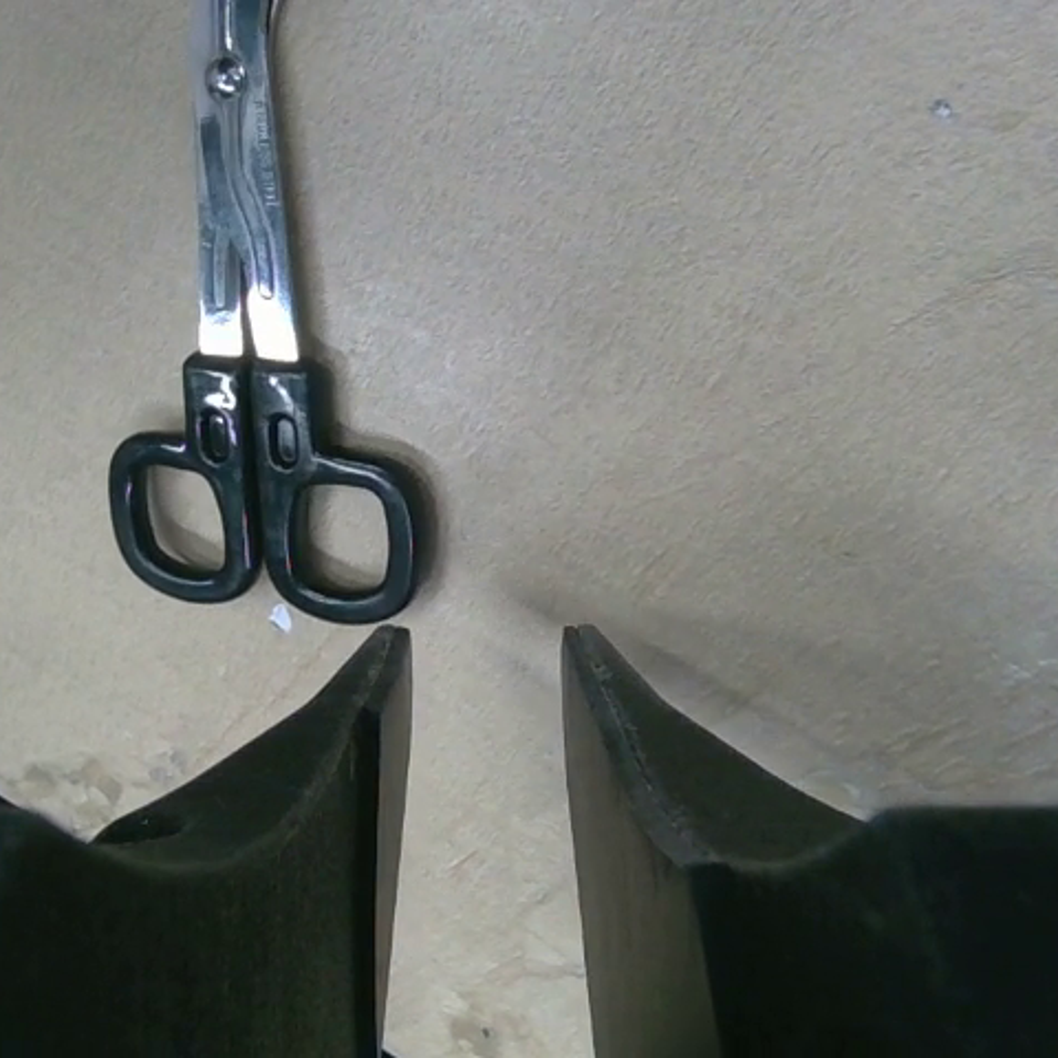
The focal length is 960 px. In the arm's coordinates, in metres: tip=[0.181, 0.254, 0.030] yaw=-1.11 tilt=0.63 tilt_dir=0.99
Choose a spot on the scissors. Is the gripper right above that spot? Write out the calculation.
Scissors: pixel (247, 446)
Spot straight below the gripper: (529, 590)
Error right in the image: about -0.048 m
Error up in the image: about 0.024 m
Image right, in the arm's axes = (cos(yaw), sin(yaw)) = (cos(-1.11), sin(-1.11)) = (0.445, -0.896)
Image up, in the arm's axes = (-sin(yaw), cos(yaw)) = (0.896, 0.445)
Move = error right * image right + error up * image up = -0.048 * (0.445, -0.896) + 0.024 * (0.896, 0.445) = (0.000, 0.054) m
New position = tip + move = (0.181, 0.254) + (0.000, 0.054) = (0.181, 0.308) m
Length of the move = sqrt(0.000^2 + 0.054^2) = 0.054 m
Lined up (within 0.02 m)? 0.054 >= 0.02, so no
